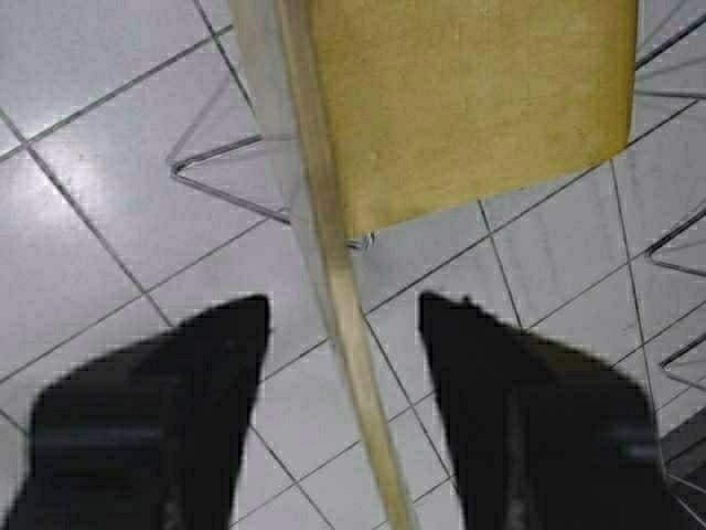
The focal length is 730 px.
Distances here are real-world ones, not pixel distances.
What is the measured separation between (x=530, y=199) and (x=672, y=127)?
27.3 centimetres

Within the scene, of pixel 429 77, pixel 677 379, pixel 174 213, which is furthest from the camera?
pixel 677 379

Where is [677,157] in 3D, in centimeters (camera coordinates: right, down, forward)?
(57.5, -22.7, 131.7)

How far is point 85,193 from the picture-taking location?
96.6cm

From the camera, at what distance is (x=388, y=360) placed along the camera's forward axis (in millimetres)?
1348

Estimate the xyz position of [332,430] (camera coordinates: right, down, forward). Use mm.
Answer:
(-43, 271, 1369)

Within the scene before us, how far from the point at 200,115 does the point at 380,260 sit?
0.382 m

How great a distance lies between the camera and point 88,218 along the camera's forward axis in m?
1.000

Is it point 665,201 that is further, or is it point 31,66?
point 665,201

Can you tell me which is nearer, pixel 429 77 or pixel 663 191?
pixel 429 77

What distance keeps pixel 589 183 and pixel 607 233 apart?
12.6 cm

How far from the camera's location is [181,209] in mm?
1045

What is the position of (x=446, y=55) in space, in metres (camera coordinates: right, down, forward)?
(0.082, -0.206, 0.665)

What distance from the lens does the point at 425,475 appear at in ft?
4.923

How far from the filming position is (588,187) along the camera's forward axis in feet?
4.175

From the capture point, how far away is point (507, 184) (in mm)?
761

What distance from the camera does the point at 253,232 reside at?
3.656 ft

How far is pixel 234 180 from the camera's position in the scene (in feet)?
3.455

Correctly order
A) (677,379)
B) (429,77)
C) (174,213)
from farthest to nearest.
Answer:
1. (677,379)
2. (174,213)
3. (429,77)

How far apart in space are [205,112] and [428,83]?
41.5 cm

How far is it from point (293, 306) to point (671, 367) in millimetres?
950

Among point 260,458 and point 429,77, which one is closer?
point 429,77

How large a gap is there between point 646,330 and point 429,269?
578mm
